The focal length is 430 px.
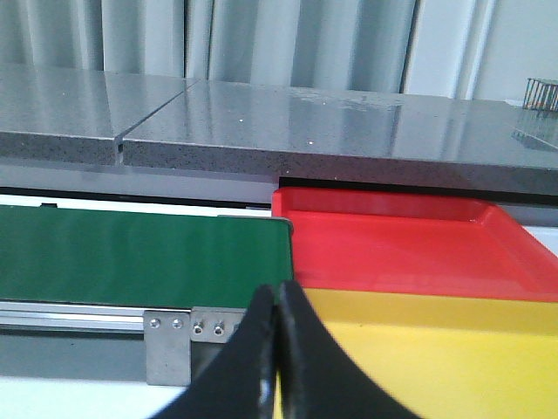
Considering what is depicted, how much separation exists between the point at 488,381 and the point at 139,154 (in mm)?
483

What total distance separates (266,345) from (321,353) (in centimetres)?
1.1

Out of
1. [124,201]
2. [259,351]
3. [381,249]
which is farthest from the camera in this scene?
[124,201]

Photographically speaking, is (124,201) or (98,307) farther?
(124,201)

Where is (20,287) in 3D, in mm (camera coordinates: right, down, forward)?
(-186, 64, 316)

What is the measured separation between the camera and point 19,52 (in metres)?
1.219

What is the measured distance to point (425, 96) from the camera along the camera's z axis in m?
1.137

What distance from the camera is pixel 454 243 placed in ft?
1.871

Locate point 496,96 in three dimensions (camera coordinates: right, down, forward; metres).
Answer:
(0.594, -0.277, 1.169)

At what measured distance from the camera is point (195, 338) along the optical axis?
0.308 metres

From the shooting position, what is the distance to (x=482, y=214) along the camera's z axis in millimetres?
620

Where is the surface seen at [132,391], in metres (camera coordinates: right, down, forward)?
(-0.108, 0.143, 0.323)

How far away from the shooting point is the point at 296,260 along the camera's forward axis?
0.503 m

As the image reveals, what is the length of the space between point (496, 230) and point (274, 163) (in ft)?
1.034

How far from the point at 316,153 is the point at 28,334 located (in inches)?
15.41

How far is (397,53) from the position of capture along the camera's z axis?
1148 mm

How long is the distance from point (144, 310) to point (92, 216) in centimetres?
16.0

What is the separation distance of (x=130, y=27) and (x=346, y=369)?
49.76 inches

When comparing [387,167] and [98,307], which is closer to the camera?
[98,307]

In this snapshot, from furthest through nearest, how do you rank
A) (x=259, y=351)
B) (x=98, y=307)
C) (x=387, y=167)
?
1. (x=387, y=167)
2. (x=98, y=307)
3. (x=259, y=351)

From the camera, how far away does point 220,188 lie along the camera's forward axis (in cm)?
62.5

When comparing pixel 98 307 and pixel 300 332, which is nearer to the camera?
pixel 300 332

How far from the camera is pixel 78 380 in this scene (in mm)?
328
